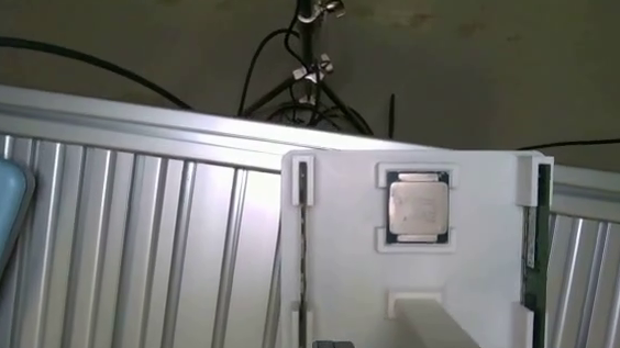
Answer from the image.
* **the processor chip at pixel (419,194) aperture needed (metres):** 0.042
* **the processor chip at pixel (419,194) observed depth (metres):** 0.308
